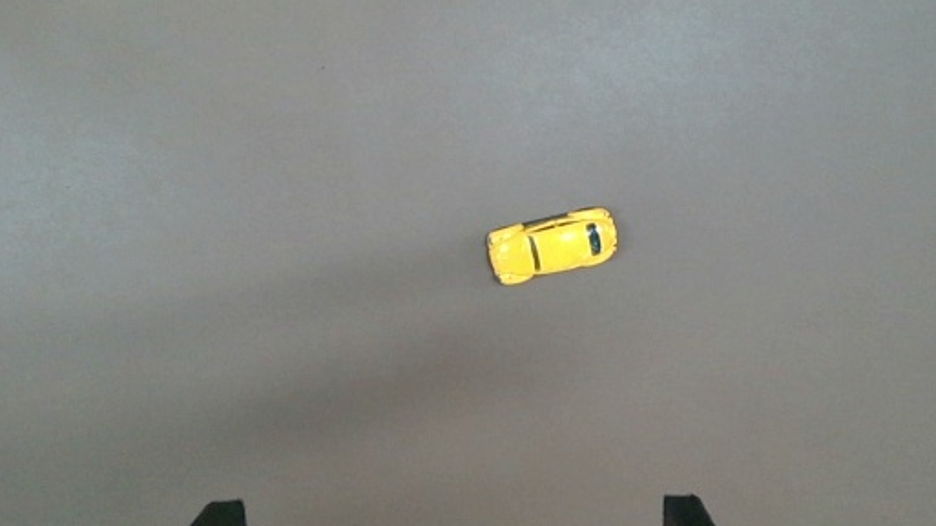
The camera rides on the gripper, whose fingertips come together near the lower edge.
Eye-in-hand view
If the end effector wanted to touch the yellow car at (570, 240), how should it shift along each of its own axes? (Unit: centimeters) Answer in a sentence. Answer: In gripper coordinates, the offset from the fingertips to the yellow car at (570, 240) is 7 cm to the right, 2 cm up and 41 cm forward.
